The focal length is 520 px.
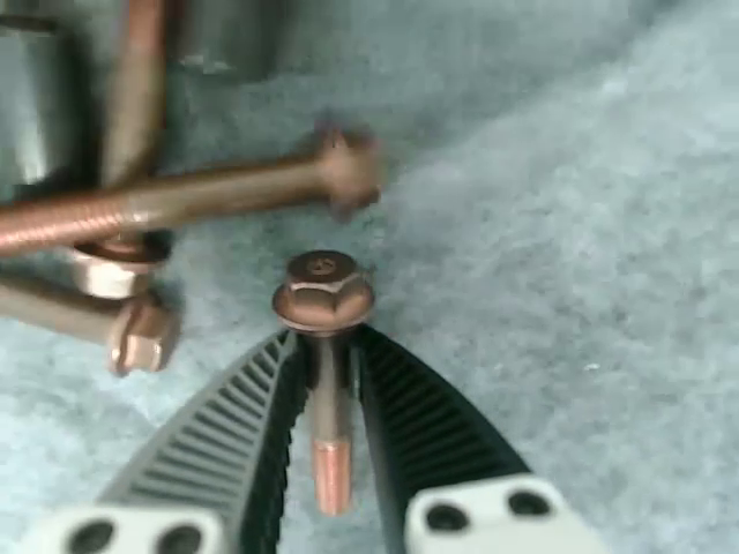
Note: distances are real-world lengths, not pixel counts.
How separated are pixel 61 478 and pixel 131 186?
0.316 ft

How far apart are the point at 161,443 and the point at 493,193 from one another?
0.083 metres

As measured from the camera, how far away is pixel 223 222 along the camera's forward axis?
121 millimetres

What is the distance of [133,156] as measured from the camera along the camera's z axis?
0.107 metres

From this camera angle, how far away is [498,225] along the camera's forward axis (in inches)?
4.68

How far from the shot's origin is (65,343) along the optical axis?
134mm

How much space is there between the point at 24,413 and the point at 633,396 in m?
0.162

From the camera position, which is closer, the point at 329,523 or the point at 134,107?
the point at 134,107

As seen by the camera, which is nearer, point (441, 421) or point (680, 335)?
point (441, 421)

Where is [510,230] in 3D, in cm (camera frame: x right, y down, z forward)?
(3.3, -1.2, 11.9)

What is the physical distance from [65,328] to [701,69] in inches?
5.83

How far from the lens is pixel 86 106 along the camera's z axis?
0.363 feet

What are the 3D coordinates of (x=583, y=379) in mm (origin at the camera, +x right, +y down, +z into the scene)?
(54, 24, 133)

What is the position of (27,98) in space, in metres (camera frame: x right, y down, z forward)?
(-0.067, -0.036, 0.101)

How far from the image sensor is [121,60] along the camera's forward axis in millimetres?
103

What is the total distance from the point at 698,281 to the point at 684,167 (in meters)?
0.028

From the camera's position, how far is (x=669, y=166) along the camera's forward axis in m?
0.113

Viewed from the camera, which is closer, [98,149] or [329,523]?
[98,149]

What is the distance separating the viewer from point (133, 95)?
104mm

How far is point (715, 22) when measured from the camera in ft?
0.331

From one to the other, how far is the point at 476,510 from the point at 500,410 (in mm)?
67
